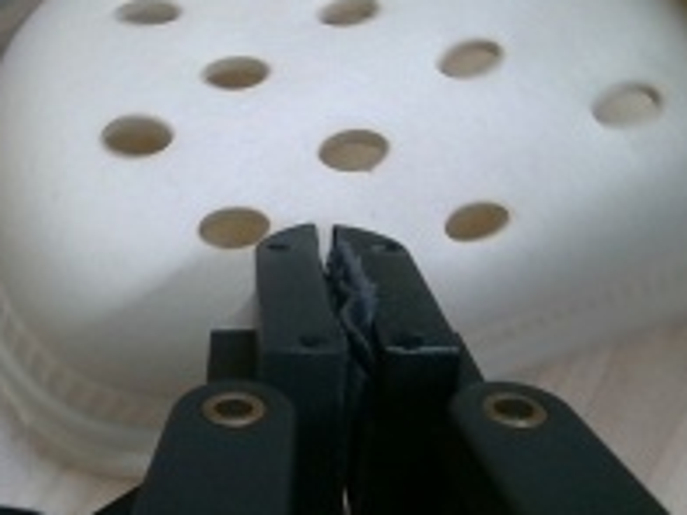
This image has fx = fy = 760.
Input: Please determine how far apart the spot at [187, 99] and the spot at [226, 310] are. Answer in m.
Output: 0.040 m
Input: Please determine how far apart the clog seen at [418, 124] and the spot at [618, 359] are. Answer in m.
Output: 0.098 m
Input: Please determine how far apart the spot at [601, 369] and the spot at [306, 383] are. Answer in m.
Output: 0.130 m
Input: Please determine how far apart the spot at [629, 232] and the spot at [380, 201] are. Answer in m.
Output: 0.047 m
